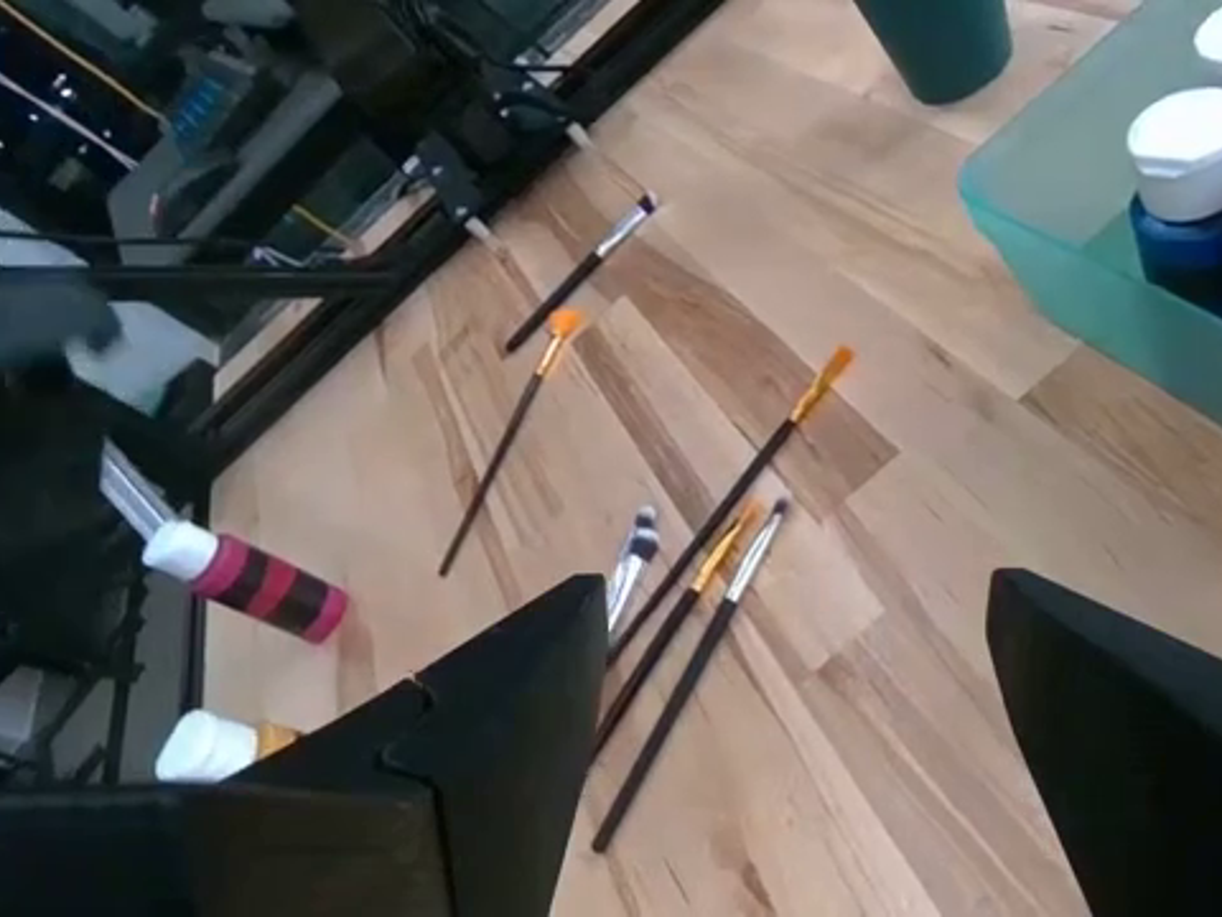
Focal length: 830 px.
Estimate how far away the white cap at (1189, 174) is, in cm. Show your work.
Actual size ≈ 3.2 cm
Edges: (1184, 91), (1193, 221)
Apparent size = sqrt((1193 - 1184)^2 + (221 - 91)^2) = 130 px
Distance from the camera = focal length * actual size / apparent size = 830 * 3.2 / 130 = 20.4 cm
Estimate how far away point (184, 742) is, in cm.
30.5
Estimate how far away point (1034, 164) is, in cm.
30.0
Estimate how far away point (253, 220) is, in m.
0.928
